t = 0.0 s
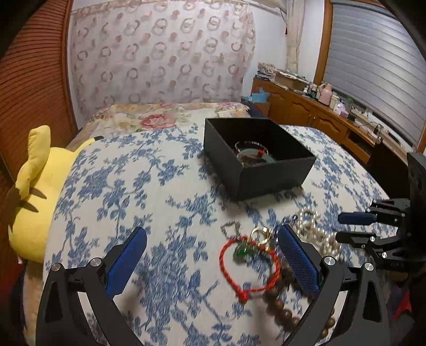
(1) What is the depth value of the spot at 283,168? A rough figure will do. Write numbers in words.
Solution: eighteen centimetres
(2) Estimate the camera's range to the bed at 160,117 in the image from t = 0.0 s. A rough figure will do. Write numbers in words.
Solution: one hundred six centimetres
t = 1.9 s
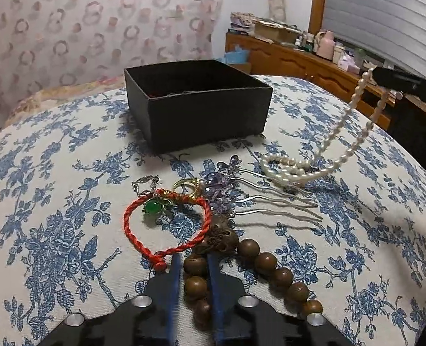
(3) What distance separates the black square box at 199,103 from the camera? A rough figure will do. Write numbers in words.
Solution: eighteen centimetres
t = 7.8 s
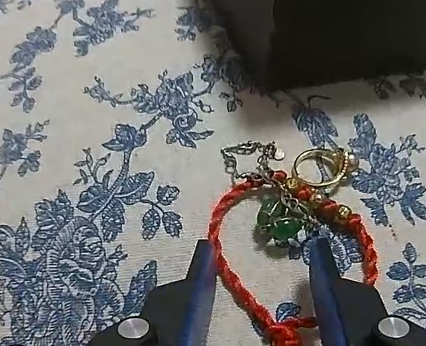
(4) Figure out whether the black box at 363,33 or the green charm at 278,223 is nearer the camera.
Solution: the green charm
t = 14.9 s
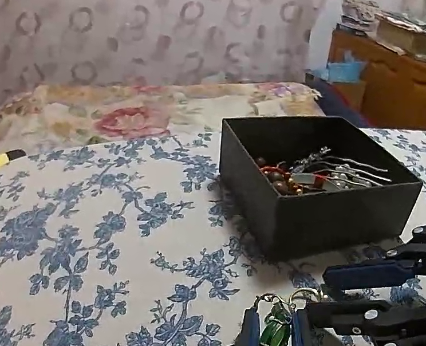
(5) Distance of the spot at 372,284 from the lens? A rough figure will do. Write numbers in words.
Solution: nineteen centimetres
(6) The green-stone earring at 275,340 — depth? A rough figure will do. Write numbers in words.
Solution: eleven centimetres
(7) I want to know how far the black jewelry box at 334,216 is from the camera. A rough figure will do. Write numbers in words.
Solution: twenty-three centimetres
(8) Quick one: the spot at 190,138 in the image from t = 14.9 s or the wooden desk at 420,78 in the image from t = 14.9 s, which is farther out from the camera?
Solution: the wooden desk at 420,78 in the image from t = 14.9 s
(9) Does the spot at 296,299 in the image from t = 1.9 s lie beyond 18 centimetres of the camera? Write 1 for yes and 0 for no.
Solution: 0
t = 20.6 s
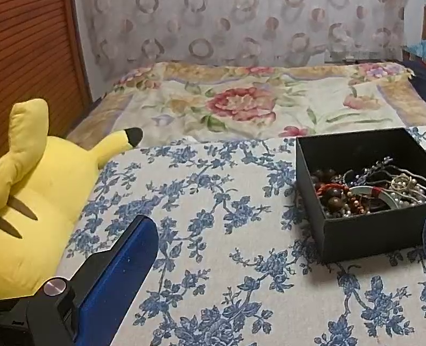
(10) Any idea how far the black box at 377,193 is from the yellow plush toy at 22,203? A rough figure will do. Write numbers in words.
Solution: fifty-six centimetres
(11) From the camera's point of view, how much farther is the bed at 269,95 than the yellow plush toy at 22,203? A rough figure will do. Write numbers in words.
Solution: seventy centimetres
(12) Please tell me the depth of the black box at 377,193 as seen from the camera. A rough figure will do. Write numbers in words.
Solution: twenty-nine centimetres
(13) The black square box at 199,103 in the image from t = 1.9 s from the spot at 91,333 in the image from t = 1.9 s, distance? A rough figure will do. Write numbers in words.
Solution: eighteen centimetres
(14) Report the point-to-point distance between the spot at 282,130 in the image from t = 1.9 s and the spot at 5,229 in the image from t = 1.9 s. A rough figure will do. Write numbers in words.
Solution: thirty-one centimetres
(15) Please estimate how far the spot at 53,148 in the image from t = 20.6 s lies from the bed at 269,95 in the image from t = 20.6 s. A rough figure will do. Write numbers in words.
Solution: eighty-five centimetres
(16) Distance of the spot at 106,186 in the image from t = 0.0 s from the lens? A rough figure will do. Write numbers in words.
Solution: nineteen centimetres
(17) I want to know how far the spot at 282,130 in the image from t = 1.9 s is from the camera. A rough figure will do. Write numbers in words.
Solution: twenty-six centimetres
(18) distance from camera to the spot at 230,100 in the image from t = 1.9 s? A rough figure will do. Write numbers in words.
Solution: twenty centimetres
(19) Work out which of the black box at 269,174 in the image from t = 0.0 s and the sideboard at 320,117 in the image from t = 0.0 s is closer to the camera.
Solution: the black box
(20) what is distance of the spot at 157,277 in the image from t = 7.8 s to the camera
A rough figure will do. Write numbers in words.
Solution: thirteen centimetres
